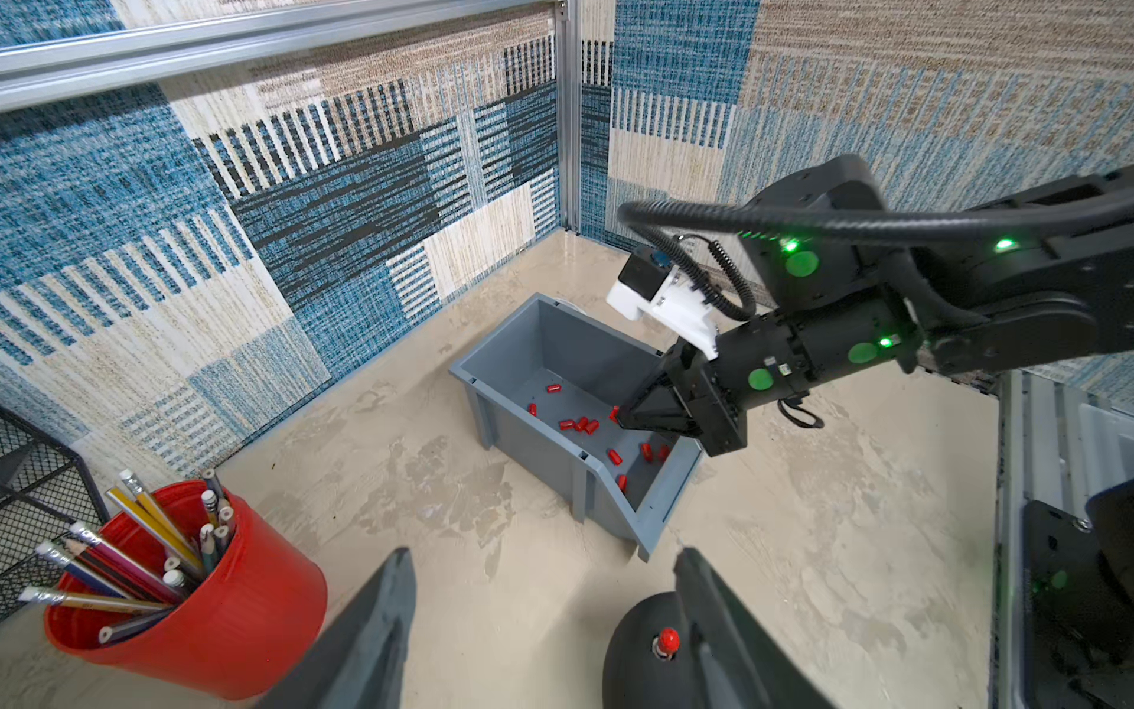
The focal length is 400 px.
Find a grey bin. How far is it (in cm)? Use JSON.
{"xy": [549, 345], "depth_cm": 53.5}
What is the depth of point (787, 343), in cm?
25.8
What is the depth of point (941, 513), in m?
0.40
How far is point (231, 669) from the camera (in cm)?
28.8
